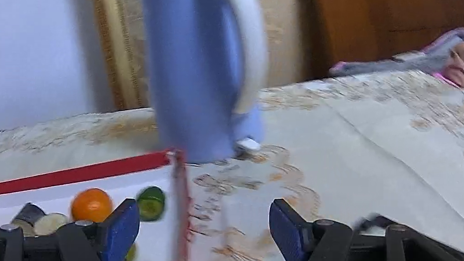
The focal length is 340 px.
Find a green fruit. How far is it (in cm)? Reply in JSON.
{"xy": [151, 203], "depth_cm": 31.4}
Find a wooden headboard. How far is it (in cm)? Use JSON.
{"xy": [414, 4], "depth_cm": 101.6}
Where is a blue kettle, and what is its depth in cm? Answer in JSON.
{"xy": [200, 67], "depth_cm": 39.8}
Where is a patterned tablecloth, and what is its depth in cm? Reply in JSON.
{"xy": [391, 186], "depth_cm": 30.1}
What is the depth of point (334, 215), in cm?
28.2
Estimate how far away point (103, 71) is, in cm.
101.7
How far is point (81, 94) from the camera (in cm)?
102.2
